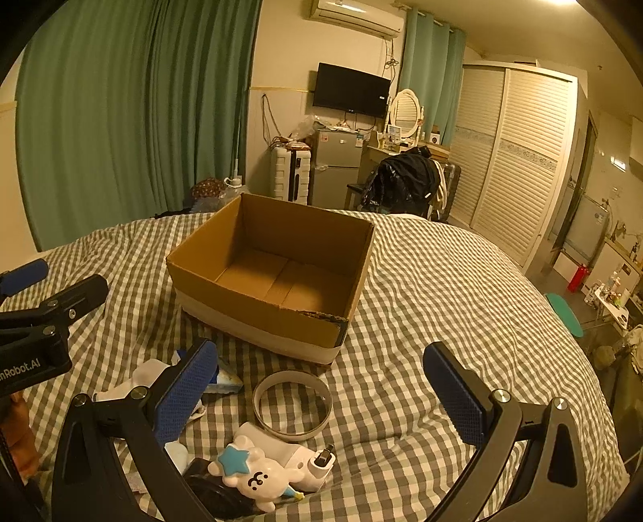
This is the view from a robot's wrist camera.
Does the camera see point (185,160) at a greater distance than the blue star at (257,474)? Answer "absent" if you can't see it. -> Yes
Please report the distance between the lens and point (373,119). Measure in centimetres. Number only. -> 209.9
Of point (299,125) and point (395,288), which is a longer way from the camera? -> point (299,125)
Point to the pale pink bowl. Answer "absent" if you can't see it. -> absent
